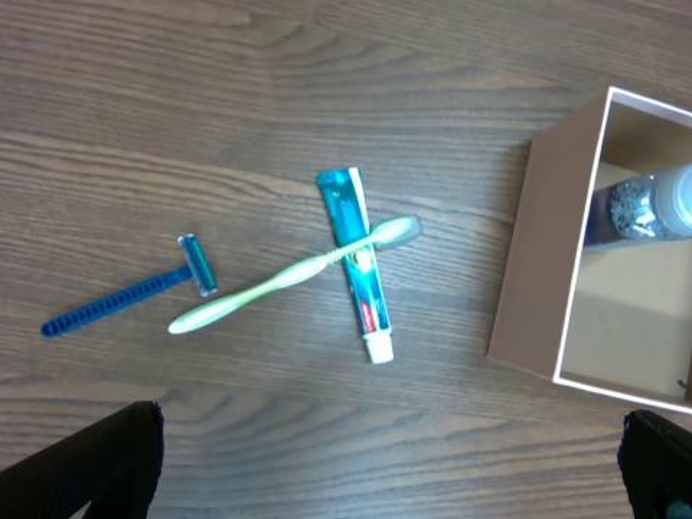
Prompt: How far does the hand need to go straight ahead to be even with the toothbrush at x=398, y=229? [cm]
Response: around 24.7 centimetres

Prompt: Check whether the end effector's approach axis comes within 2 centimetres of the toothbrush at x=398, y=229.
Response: no

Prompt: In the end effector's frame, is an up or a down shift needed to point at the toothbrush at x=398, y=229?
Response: down

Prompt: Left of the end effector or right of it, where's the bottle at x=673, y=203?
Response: right

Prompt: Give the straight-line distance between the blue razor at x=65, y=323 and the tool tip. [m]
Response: around 0.307 metres

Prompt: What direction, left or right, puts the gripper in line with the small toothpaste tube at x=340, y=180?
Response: left

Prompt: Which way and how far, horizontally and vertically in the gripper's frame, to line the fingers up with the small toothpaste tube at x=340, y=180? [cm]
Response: 4.0 centimetres left / 2.9 centimetres down

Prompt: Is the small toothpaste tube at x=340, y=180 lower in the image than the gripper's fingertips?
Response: no

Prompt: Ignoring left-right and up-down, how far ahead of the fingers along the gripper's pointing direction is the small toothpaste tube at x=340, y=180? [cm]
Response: around 27.1 centimetres

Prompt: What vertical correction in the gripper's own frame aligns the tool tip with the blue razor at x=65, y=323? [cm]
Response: 10.2 centimetres down

